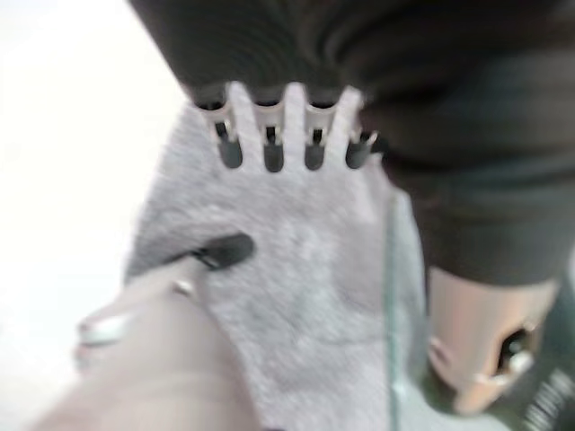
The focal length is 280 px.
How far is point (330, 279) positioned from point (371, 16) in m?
0.661

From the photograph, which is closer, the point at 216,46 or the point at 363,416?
the point at 216,46

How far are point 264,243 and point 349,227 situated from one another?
218 mm

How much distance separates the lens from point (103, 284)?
0.583 m

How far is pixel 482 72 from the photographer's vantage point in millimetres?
38

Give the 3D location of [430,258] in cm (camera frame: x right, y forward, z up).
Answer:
(3.0, 6.3, -0.6)

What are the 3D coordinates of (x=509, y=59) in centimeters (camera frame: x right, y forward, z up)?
(2.7, 3.6, 2.2)

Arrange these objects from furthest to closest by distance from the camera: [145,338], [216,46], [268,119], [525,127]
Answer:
[145,338]
[268,119]
[216,46]
[525,127]

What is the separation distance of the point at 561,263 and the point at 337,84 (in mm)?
69

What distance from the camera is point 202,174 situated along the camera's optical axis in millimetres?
635

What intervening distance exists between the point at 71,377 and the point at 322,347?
0.527 metres

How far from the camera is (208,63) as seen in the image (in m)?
0.067

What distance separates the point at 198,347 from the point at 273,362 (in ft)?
1.702

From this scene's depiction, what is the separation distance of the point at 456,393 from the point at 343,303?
0.631 metres

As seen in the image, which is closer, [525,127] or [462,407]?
[525,127]

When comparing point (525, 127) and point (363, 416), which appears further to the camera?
point (363, 416)

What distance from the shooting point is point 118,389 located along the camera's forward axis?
125 mm

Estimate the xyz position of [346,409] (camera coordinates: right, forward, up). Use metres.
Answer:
(0.122, 0.667, -0.418)

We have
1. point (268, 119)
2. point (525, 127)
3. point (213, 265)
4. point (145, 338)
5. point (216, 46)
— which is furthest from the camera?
point (213, 265)

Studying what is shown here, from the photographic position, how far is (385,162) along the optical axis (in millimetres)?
60

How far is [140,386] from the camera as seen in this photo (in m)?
0.127

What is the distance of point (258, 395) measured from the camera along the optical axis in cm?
62.9

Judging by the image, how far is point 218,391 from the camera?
135 mm
